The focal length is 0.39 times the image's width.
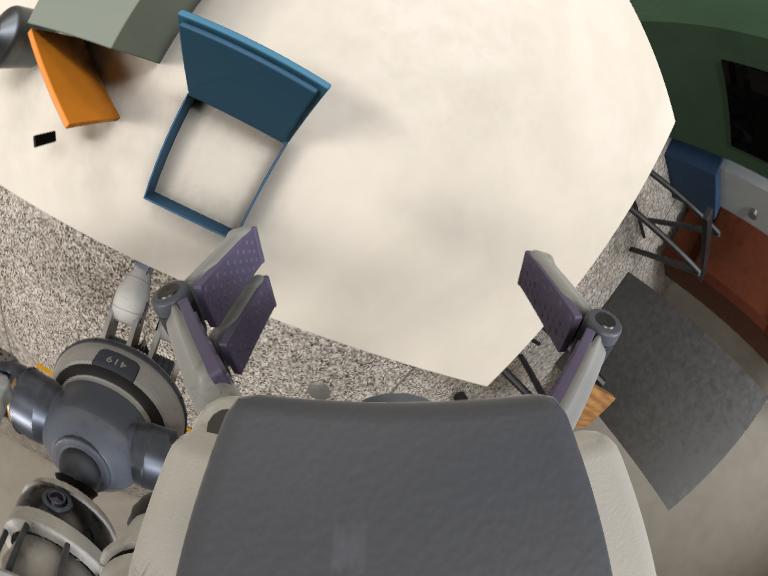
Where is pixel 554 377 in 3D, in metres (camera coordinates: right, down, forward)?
(1.861, 0.977, 2.768)

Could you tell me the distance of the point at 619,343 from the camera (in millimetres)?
2077

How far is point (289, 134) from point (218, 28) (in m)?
0.149

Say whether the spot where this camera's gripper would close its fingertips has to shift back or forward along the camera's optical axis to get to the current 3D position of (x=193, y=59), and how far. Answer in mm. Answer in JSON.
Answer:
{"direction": "forward", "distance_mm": 26}

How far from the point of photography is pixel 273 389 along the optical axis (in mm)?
1645

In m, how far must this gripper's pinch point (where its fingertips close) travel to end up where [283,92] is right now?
0.176

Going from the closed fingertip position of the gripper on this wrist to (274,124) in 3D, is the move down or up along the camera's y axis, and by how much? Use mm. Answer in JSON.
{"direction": "up", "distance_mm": 152}

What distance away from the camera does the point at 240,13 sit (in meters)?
0.212

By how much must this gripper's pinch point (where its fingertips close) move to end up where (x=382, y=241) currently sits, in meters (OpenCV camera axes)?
(-0.007, -0.059, 0.304)

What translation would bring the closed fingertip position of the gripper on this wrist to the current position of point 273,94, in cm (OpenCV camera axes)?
(-9.5, -14.8, 6.3)

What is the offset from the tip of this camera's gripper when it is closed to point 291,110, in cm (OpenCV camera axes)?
(-8.4, -14.2, 8.2)

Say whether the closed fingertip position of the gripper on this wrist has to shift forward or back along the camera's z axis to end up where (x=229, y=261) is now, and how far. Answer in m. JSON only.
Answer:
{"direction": "back", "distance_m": 0.033}

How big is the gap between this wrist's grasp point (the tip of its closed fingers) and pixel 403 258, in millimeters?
333

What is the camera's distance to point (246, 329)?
11.3 cm

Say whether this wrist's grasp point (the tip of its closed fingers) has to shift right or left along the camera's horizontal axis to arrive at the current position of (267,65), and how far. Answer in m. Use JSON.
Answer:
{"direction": "left", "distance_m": 0.088}

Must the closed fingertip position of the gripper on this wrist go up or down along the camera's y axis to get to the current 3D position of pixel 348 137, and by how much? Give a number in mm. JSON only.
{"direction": "up", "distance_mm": 181}

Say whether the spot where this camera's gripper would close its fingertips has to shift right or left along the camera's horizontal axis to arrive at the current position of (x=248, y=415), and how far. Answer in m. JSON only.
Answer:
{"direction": "left", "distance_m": 0.016}

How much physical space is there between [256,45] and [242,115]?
118 mm

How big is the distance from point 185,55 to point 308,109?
0.127m

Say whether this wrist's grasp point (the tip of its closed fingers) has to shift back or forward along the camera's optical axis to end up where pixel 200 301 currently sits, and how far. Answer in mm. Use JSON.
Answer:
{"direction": "back", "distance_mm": 46}
